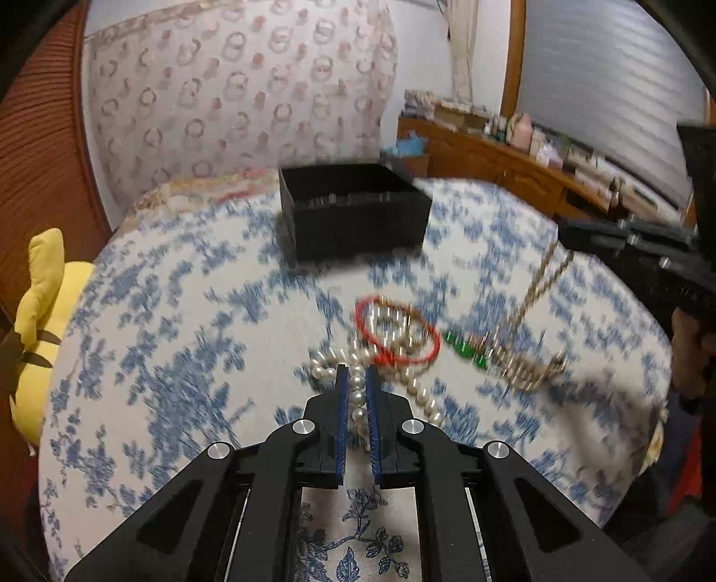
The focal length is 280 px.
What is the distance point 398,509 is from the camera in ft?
0.355

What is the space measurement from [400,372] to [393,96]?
242.0 centimetres

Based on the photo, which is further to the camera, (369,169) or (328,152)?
(328,152)

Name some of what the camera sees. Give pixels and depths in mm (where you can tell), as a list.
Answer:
- white pearl necklace (358,394)
- red cord bracelet (396,331)
- yellow plush toy (38,313)
- wooden sideboard (514,170): 1209 mm

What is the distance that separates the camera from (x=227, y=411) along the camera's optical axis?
140mm

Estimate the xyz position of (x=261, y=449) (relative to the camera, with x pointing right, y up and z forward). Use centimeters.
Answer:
(-2.8, -4.2, 6.9)

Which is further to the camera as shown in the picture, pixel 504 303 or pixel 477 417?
pixel 504 303

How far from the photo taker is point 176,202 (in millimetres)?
957

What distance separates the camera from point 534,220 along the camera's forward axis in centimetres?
37.3

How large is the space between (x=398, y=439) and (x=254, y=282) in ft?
0.613

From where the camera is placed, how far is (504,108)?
4.630 ft

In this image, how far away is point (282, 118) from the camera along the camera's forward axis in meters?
1.625

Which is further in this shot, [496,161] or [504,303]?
[496,161]

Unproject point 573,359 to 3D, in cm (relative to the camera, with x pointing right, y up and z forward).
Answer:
(18.4, -4.6, 17.8)

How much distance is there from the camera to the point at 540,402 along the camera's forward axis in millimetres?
151

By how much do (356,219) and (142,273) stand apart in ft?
0.755

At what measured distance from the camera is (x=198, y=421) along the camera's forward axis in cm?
13.2

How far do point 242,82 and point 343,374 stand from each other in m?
2.119
